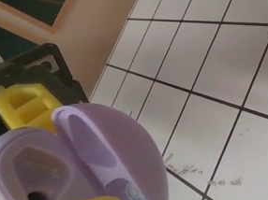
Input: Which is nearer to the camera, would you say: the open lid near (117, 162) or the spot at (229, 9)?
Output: open lid near (117, 162)
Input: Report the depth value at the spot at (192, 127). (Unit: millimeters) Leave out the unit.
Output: 446
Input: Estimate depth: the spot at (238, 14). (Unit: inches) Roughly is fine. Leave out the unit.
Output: 18
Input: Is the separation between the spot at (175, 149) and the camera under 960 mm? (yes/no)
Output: Yes
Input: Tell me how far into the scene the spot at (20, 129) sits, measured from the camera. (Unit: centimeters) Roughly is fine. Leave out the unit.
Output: 11
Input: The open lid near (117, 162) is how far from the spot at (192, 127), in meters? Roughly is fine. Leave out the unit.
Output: 0.35
